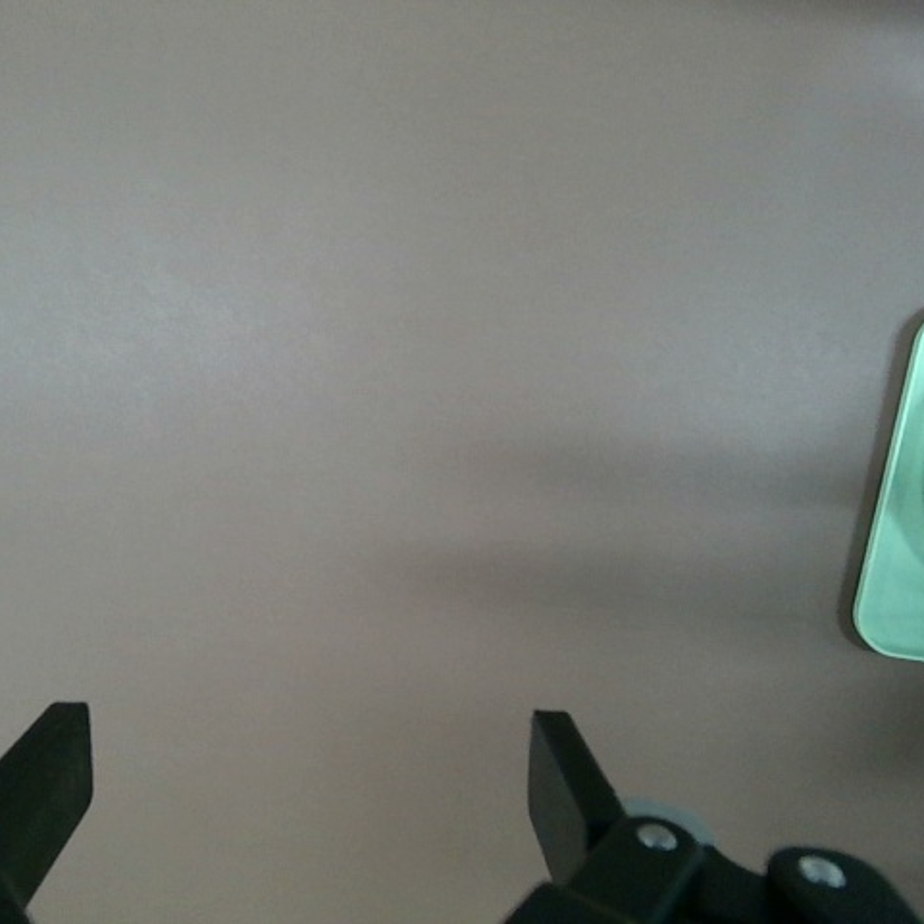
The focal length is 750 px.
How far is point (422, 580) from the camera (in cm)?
57.1
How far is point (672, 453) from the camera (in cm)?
55.6
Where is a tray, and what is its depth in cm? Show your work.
Location: (915, 522)
Opposite edges: (909, 349), (909, 659)
Apparent size = 659 - 349 = 310 px
Actual size ~ 23.4 cm
Distance = focal length * actual size / apparent size = 750 * 23.4 / 310 = 56.6 cm
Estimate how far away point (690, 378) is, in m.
0.550
